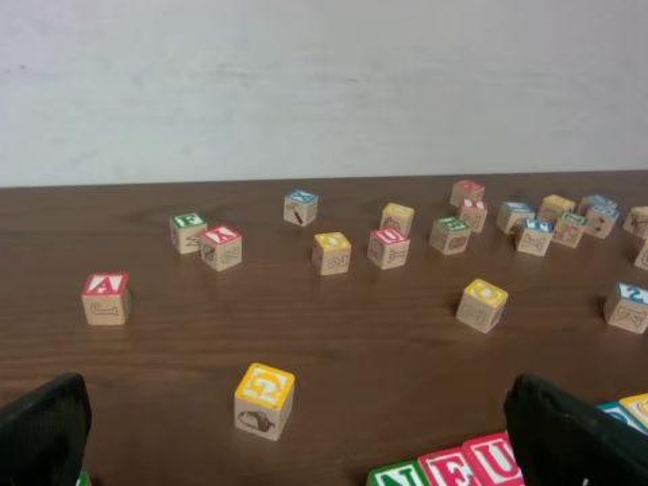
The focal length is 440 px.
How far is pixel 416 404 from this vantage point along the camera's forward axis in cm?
31.0

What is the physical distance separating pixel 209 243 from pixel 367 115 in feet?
1.074

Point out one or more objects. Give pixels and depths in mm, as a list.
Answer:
- yellow cube [266, 400]: 260 mm

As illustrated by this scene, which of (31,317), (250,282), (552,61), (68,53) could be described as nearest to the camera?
(31,317)

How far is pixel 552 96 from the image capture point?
699 mm

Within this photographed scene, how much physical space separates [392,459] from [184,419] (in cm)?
13.3

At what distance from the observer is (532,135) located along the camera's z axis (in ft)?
2.380

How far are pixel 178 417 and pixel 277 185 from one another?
391 millimetres

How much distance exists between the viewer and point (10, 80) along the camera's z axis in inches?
18.88

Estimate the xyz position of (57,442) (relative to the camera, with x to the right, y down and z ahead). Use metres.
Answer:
(-0.051, 0.038, 0.079)

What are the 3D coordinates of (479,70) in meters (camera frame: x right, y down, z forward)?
(0.222, -0.247, 0.642)

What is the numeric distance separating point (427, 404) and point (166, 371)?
7.34 inches

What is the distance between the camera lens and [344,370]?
330mm

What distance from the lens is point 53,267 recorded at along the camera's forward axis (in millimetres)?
397

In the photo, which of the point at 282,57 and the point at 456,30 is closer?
the point at 282,57

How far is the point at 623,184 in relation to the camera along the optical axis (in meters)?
0.754

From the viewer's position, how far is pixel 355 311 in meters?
0.392

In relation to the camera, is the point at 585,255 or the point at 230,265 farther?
the point at 585,255
